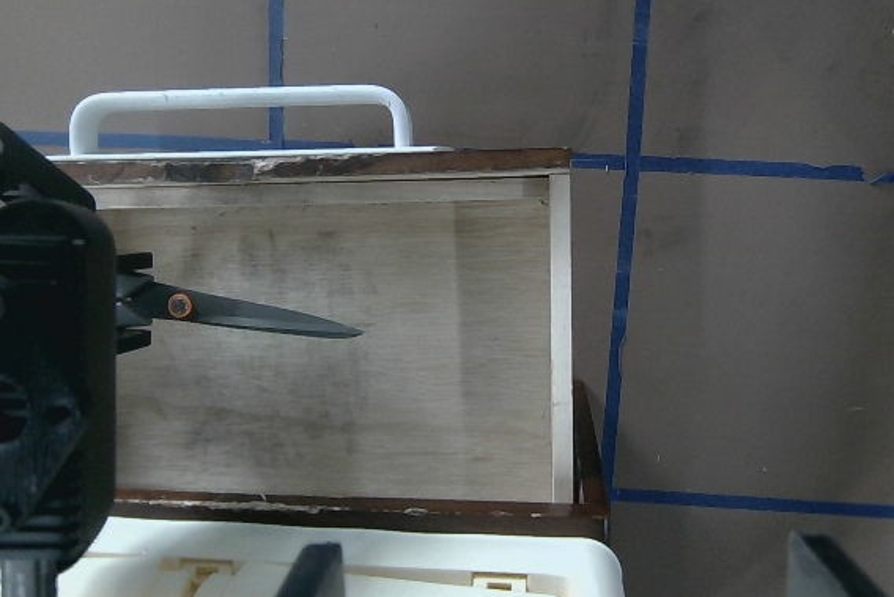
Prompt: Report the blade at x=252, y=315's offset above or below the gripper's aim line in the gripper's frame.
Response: 2.8 cm up

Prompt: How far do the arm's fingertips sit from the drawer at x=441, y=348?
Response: Roughly 23.9 cm

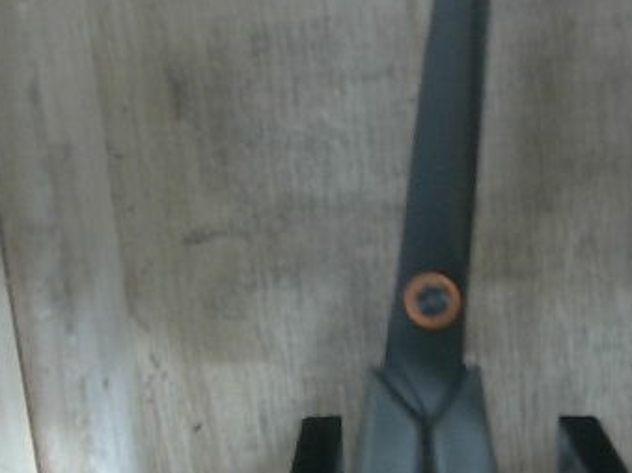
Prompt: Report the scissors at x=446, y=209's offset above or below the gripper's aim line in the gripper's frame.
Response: 4.2 cm up

